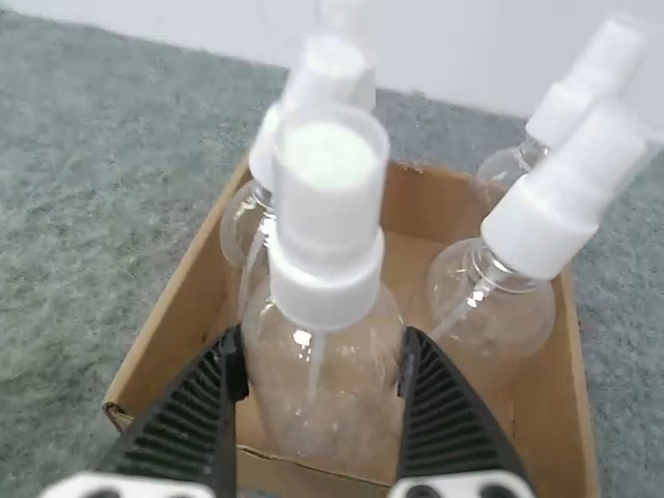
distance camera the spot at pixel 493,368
16.0 cm

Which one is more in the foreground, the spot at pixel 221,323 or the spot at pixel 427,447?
The spot at pixel 427,447

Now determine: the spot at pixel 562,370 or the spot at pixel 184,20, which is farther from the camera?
The spot at pixel 184,20

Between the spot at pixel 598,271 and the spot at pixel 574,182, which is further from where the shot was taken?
The spot at pixel 598,271

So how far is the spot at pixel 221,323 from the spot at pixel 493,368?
13.2 cm

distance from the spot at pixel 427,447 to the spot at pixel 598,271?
24.0 cm

